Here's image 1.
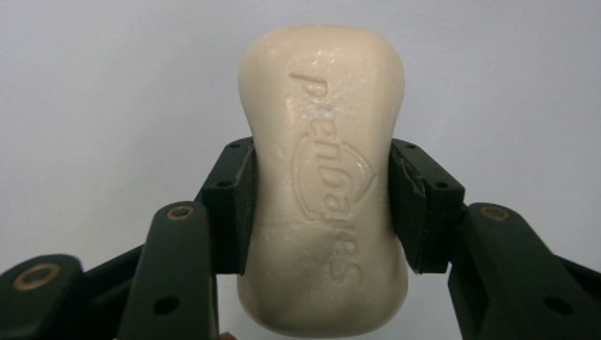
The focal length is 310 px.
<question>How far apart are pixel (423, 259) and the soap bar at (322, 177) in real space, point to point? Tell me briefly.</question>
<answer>My estimate is 1.4 inches.</answer>
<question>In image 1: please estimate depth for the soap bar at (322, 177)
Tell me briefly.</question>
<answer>It's roughly 3.6 inches from the lens.</answer>
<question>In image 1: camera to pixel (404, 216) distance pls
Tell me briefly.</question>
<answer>It's 3.5 inches away.</answer>
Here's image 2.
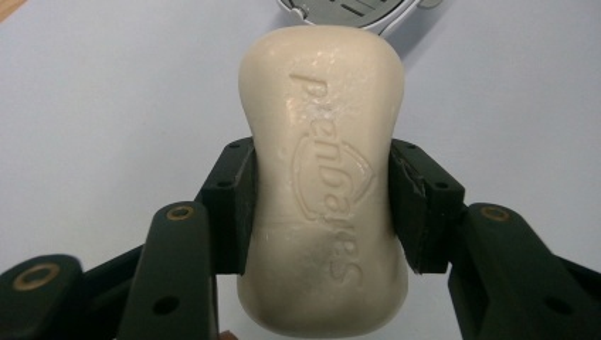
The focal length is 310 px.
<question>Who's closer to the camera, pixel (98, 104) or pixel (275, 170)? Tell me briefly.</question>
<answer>Looks like pixel (275, 170).</answer>
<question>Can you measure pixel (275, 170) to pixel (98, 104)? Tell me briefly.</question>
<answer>approx 7.7 inches</answer>
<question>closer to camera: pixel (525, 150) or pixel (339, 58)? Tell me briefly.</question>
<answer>The nearer one is pixel (339, 58).</answer>
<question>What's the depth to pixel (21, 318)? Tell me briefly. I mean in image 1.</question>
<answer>1.9 inches or so.</answer>
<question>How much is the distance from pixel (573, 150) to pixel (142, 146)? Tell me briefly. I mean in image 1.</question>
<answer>It's about 10.5 inches.</answer>
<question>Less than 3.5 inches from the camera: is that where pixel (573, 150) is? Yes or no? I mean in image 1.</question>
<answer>no</answer>
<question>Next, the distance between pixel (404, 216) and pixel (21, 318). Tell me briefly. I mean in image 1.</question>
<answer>Estimated: 3.4 inches.</answer>
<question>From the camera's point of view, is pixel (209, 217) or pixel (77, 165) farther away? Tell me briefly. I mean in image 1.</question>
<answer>Pixel (77, 165) is further.</answer>
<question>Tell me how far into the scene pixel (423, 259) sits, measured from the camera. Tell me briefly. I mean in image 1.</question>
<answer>It's about 3.2 inches away.</answer>
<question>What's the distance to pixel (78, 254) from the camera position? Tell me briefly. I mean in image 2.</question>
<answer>Somewhere near 8.0 inches.</answer>
